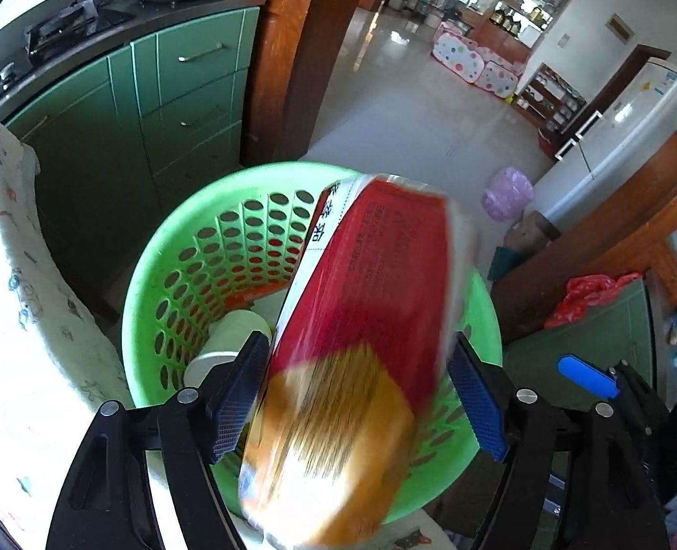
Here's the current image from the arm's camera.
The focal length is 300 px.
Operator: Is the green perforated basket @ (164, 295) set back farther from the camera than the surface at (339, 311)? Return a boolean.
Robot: True
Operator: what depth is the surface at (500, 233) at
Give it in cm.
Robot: About 149.0 cm.
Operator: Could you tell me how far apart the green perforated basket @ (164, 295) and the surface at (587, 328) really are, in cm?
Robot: About 103.2 cm.
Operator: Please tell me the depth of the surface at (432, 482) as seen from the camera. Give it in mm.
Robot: About 150 mm.
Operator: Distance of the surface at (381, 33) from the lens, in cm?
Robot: About 270.1 cm.
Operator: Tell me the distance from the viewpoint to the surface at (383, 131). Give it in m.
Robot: About 1.596 m.
